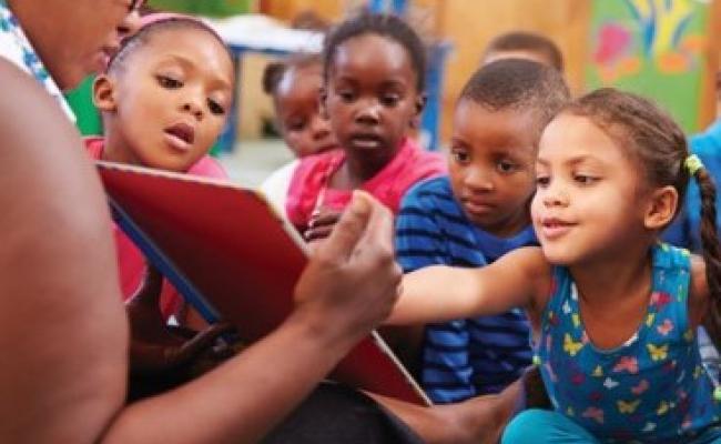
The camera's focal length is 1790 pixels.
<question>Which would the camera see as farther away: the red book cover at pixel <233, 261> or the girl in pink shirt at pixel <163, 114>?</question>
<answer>the girl in pink shirt</answer>
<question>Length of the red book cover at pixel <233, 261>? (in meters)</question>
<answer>about 0.400 m</answer>
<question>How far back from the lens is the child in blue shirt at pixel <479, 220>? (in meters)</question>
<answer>about 2.440 m</answer>
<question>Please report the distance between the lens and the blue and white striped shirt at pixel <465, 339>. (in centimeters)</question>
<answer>about 246.4 cm</answer>
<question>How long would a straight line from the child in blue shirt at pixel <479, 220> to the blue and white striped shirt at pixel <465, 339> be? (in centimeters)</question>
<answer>about 16.6 cm</answer>
